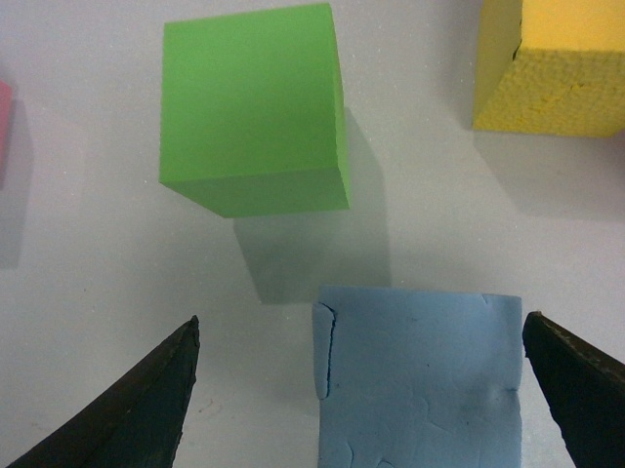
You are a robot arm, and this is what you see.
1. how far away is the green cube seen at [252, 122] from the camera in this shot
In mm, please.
135 mm
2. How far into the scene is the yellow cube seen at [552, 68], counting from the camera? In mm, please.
133 mm
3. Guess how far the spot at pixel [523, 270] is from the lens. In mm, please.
177 mm
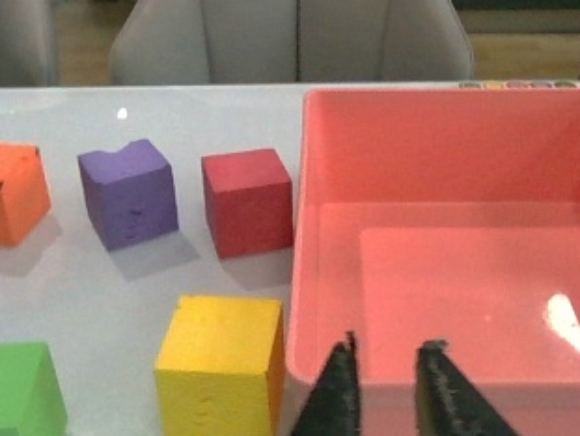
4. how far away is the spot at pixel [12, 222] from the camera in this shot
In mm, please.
586 mm
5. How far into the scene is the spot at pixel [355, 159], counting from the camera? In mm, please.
616 mm
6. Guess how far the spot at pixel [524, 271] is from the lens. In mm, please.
553 mm
